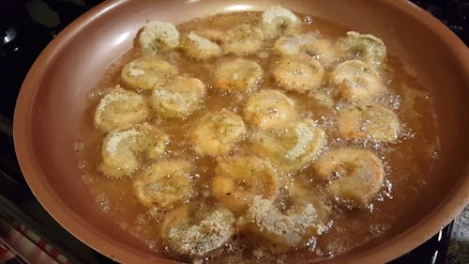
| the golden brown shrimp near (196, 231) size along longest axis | 47mm |
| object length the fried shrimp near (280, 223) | 52mm |
